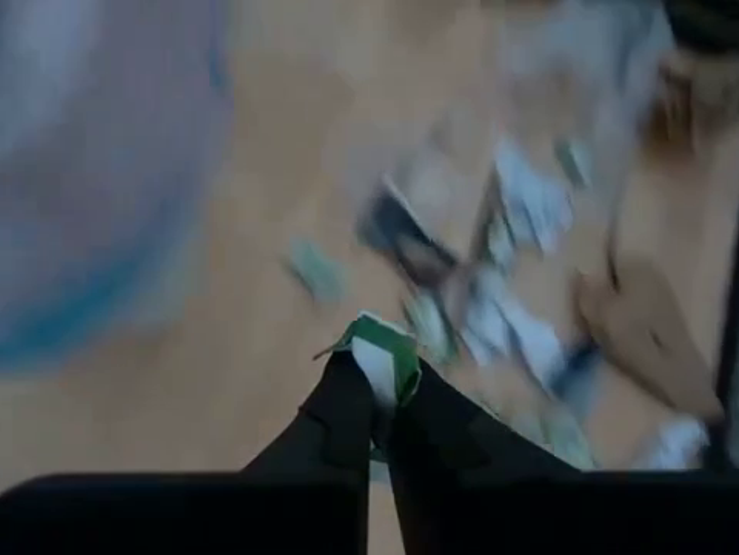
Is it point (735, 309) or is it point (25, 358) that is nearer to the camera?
point (25, 358)

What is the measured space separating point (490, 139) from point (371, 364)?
399 millimetres

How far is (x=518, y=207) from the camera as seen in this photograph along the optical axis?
0.44 m

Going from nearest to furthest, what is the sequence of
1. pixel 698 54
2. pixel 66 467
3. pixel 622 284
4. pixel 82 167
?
pixel 66 467 < pixel 82 167 < pixel 622 284 < pixel 698 54

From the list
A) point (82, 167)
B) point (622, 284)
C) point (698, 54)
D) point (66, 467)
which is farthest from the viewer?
point (698, 54)

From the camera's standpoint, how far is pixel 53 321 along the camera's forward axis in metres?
0.34

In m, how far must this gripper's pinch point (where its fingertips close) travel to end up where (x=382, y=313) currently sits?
0.28

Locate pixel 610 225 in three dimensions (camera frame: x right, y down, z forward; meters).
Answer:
(0.212, -0.045, 0.454)

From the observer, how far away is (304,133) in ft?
1.37

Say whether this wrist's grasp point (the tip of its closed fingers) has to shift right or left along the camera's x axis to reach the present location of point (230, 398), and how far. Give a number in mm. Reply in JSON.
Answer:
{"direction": "left", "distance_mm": 103}

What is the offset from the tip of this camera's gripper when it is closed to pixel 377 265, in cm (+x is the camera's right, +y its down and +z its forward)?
(0.3, -2.9, 29.0)

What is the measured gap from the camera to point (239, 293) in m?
0.37

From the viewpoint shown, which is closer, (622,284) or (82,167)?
(82,167)

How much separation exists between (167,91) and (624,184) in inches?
16.14

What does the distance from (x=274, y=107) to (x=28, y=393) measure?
28.8 cm

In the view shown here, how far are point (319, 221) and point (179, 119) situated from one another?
143 millimetres

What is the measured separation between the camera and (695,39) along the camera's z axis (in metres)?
0.53

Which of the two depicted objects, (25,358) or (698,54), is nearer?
(25,358)

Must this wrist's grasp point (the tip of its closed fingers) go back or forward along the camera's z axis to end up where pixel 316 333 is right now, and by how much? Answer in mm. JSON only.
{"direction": "forward", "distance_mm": 266}

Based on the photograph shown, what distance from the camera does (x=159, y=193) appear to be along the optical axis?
1.246ft

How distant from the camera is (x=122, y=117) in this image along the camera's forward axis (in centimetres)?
38.7

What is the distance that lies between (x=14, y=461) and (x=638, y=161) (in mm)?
562

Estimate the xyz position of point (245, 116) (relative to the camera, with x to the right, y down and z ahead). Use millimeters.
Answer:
(-104, -135, 412)

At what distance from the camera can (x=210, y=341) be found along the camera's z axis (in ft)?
1.18

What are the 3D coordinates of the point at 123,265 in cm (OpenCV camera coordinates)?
(-18.4, -0.9, 36.0)

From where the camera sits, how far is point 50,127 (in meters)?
0.37

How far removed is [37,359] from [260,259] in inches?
6.76
